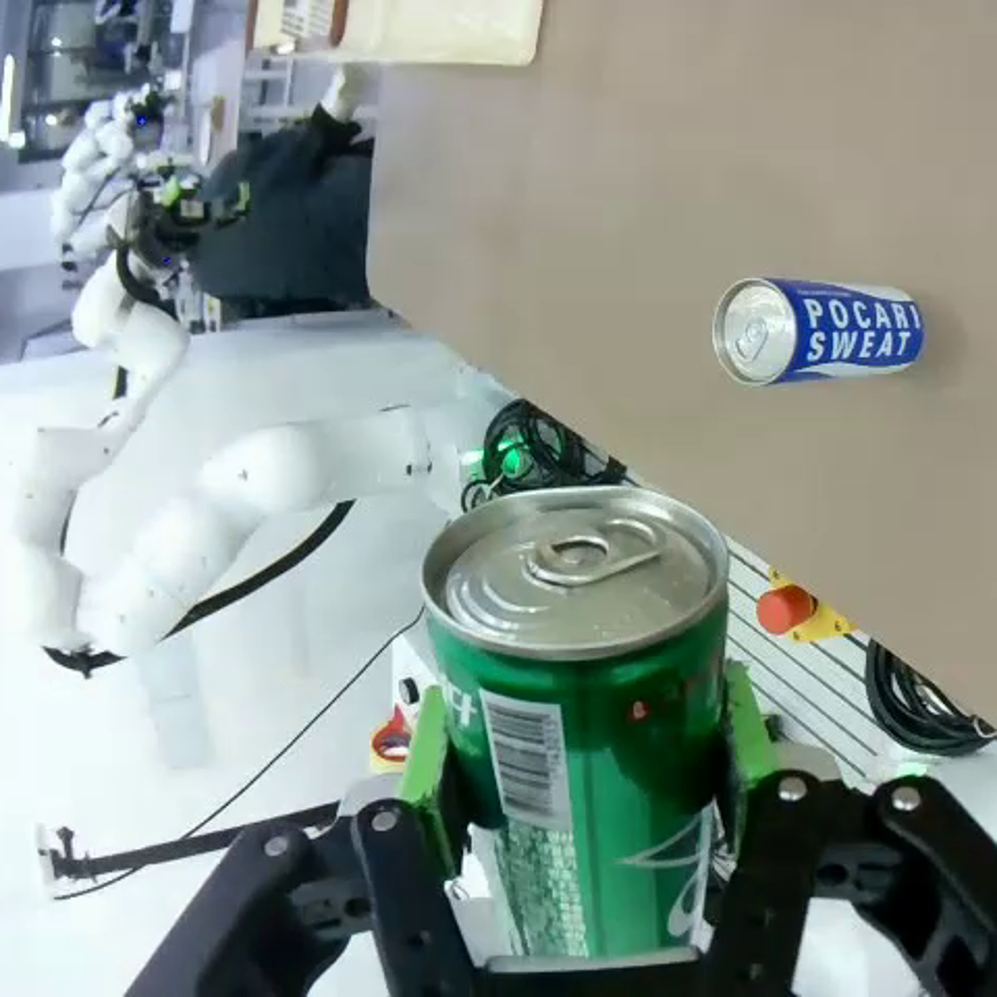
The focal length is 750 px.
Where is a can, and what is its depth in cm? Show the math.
Location: (576, 601)
Endpoints: (447, 721), (719, 721)
Size in the image = 719 − 447 = 272 px
Physical size ≈ 4.5 cm
Depth = focal length × physical size / size in the image = 750 × 4.5 / 272 = 12.4 cm
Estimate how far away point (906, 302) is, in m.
0.41
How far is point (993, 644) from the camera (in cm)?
41.1
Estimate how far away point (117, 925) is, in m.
1.92
